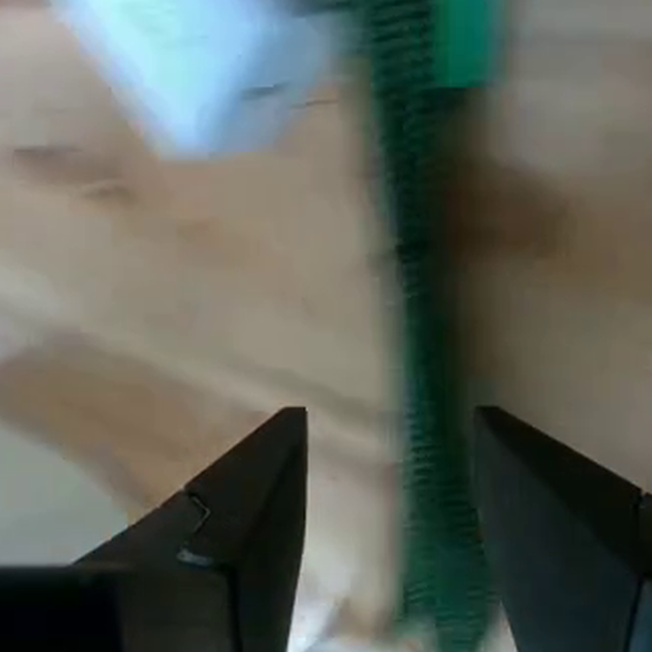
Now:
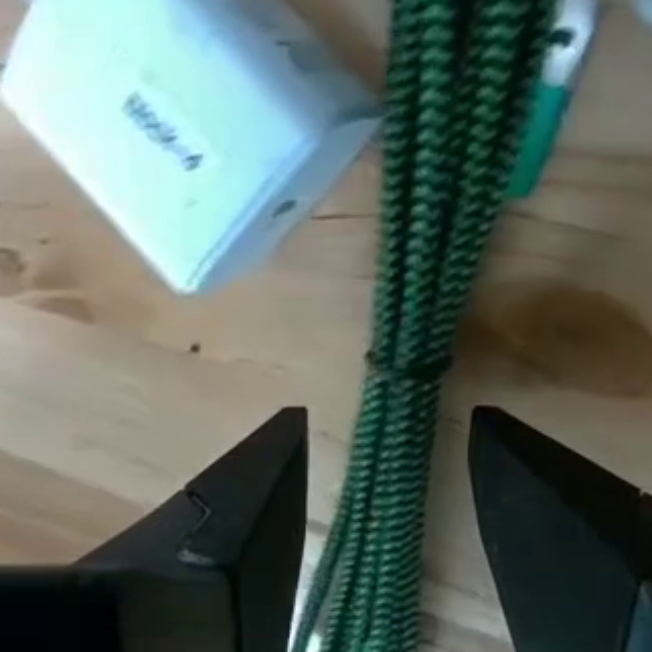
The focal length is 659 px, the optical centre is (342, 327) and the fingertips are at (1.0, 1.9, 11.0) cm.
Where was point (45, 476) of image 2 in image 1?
[107, 347]
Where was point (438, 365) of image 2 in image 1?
[420, 244]
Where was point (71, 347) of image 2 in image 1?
[123, 230]
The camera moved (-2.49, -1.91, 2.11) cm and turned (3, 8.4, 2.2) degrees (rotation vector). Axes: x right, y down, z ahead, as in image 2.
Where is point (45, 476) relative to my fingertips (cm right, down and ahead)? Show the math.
In image 1: (107, 347)
Lens distortion: small
Without the rotation = (107, 347) rotated by (-3, -8.4, -2.2) degrees = (-8, 396)
Disparity in y = 396 - 476 = -80 px
Pixels from centre = 396 - 327 = 69 px
Depth = (focal length × move down - pixels from centre × move ahead) / disparity = (659 × (-1.91) - 69 × 2.11) / (-80) = (-1258.69 - 145.59) / (-80) = -1404.28 / (-80) = 17.6 cm
Right of the camera = (x - centre x) × depth / focal length = (45 - 342) × 17.6 / 659 = -7.9 cm
Down from the camera = (y - centre y) × depth / focal length = (476 - 327) × 17.6 / 659 = 4.0 cm
From the fingertips = (right, down, depth) - fingertips = (-7.9, 4.0, 17.6) - (1.0, 1.9, 11.0) = (-8.9, 2.1, 6.6) cm
Between the fingers? no
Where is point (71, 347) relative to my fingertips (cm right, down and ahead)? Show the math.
In image 1: (123, 230)
Lens distortion: small
Without the rotation = (123, 230) rotated by (-3, -8.4, -2.2) degrees = (8, 271)
Disparity in y = 271 - 347 = -76 px
Pixels from centre = 271 - 327 = -56 px
Depth = (focal length × move down - pixels from centre × move ahead) / disparity = (659 × (-1.91) - (-56) × 2.11) / (-76) = (-1258.69 - (-118.16)) / (-76) = -1140.53 / (-76) = 15.0 cm
Right of the camera = (x - centre x) × depth / focal length = (71 - 342) × 15.0 / 659 = -6.2 cm
Down from the camera = (y - centre y) × depth / focal length = (347 - 327) × 15.0 / 659 = 0.5 cm
From the fingertips = (right, down, depth) - fingertips = (-6.2, 0.5, 15.0) - (1.0, 1.9, 11.0) = (-7.2, -1.4, 4.0) cm
Between the fingers? no
